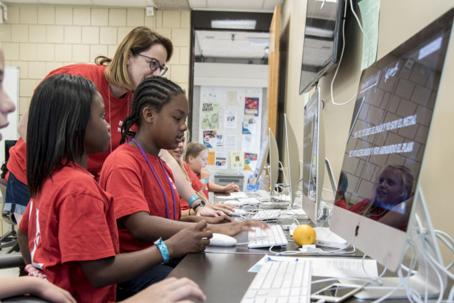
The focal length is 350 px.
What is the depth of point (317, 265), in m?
0.848
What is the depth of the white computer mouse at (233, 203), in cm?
207.0
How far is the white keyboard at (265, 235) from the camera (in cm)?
110.7
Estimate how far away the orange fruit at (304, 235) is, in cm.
105.6
